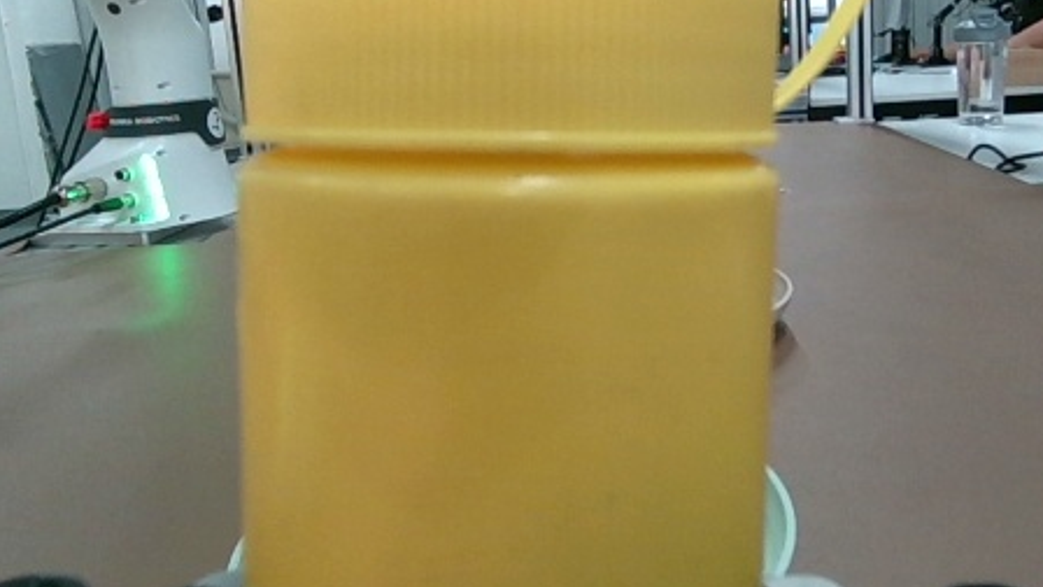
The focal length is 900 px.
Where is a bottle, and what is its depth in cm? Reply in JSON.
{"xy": [508, 220], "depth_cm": 7.8}
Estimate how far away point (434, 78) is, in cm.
7.9
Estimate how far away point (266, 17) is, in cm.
8.6
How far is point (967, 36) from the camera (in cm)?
159.4
